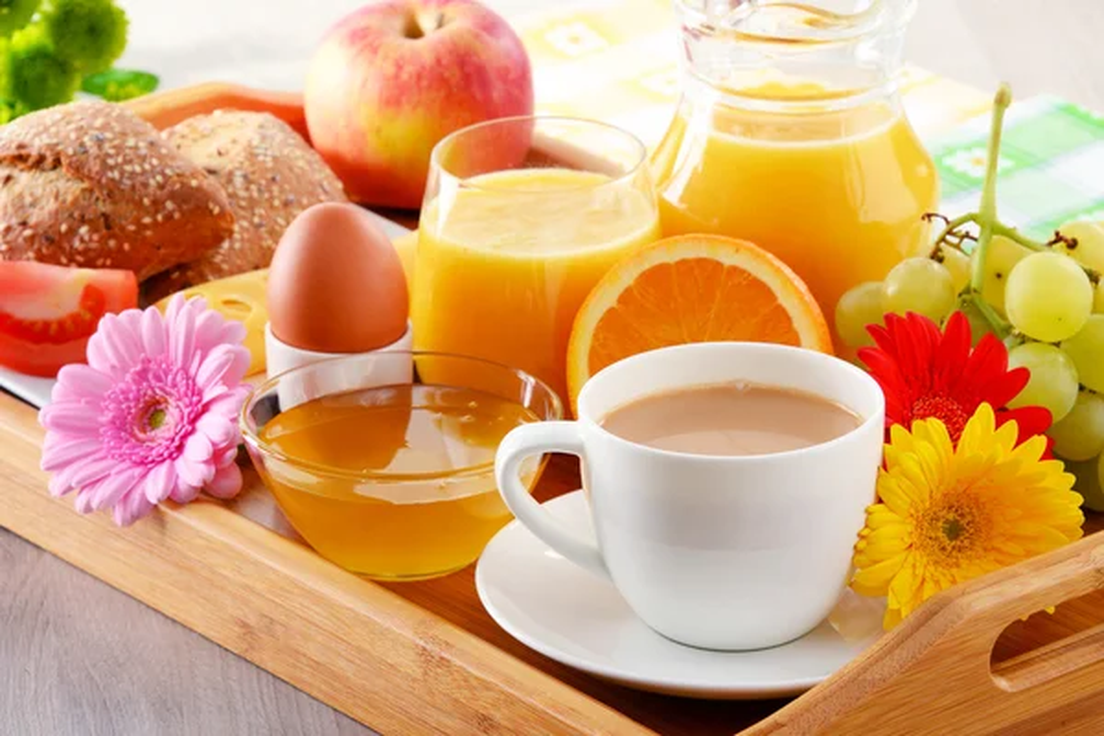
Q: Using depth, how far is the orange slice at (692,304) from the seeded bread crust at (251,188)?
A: 24.1 cm
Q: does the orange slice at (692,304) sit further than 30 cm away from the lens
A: Yes
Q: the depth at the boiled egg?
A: 79.8 cm
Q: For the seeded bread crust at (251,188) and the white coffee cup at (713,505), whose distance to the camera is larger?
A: The seeded bread crust
